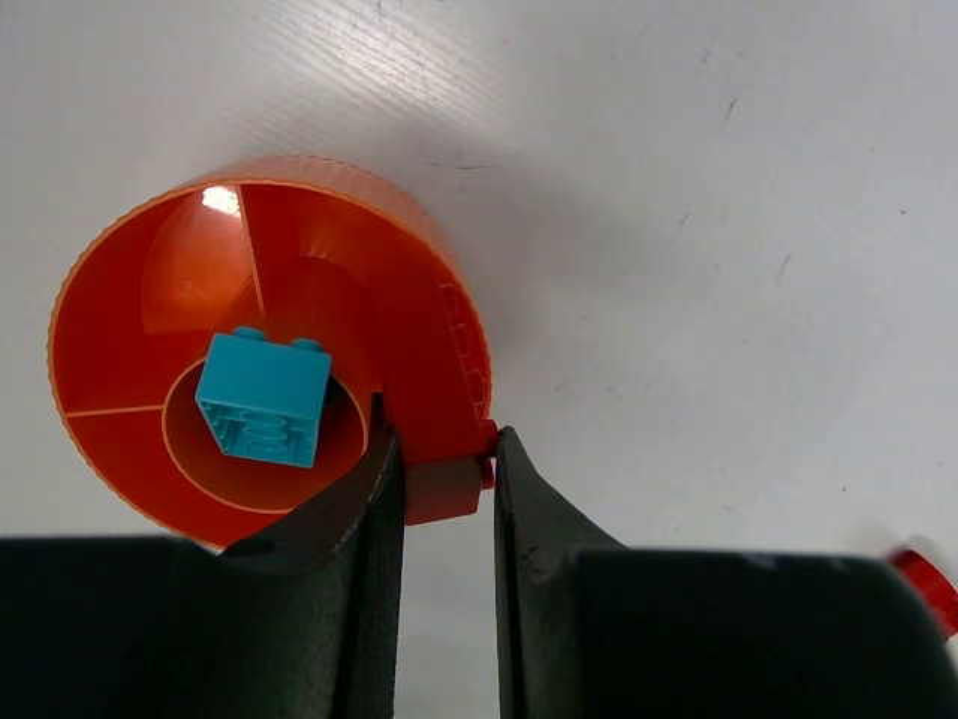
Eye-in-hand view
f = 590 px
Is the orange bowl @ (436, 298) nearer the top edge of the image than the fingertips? Yes.
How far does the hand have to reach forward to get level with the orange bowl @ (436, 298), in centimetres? Something like 3.6 cm.
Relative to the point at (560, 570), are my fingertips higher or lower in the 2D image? In the 2D image, the fingertips appear higher than the point at (560, 570).
